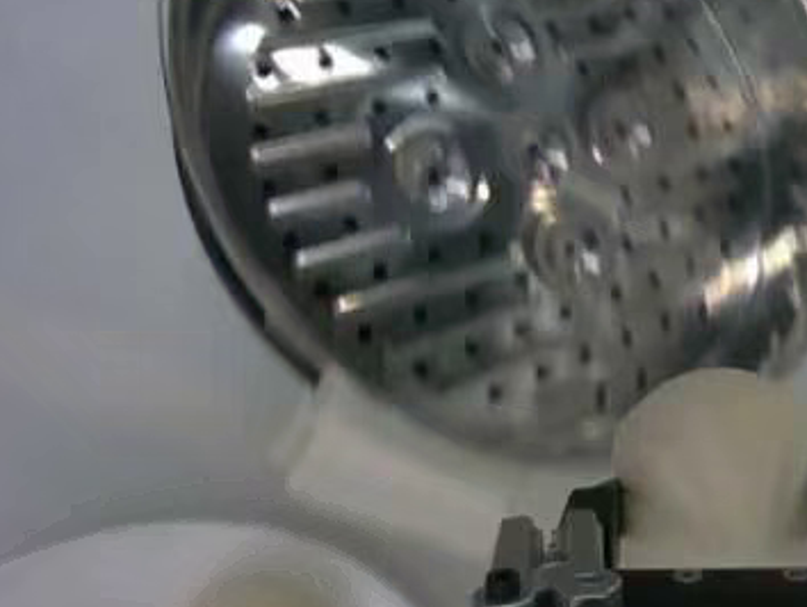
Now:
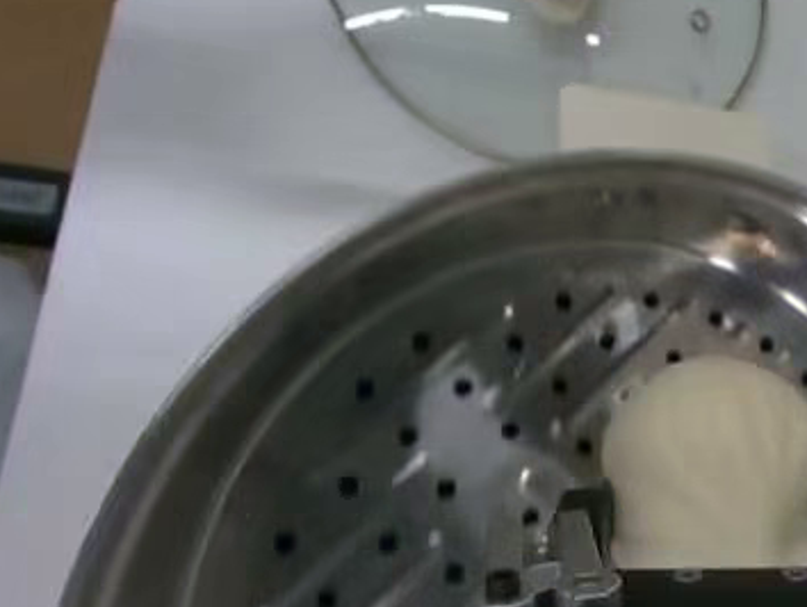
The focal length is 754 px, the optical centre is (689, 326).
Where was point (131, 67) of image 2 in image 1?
out of view
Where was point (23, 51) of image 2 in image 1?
out of view
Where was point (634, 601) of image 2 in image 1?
on the gripper
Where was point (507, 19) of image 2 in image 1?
out of view
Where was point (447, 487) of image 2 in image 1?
out of view
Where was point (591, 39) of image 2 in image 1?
out of view
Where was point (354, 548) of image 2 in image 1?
out of view
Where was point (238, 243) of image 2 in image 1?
out of view
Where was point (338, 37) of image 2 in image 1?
out of view
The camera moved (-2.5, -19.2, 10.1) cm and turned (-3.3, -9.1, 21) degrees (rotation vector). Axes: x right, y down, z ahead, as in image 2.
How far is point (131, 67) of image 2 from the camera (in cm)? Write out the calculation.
Match in image 1: out of view, so can't triangulate
Depth by eye: about 40.5 cm
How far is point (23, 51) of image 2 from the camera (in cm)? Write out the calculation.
Match in image 1: out of view, so can't triangulate
Depth by eye: about 108.3 cm
